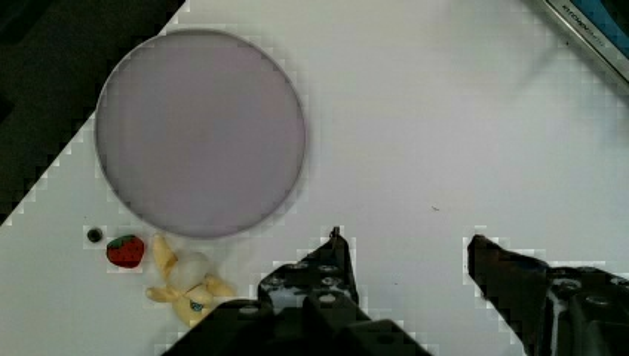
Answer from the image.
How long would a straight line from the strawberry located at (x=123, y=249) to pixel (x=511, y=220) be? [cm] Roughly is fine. approx. 42 centimeters
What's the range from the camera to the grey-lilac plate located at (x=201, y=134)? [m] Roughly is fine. approx. 0.48 meters
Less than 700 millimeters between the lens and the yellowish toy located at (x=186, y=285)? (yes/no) yes
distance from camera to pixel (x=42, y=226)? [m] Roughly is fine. approx. 0.49 meters
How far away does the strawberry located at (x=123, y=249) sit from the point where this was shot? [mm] approx. 484 millimeters
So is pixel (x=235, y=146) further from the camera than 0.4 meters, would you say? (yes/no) yes
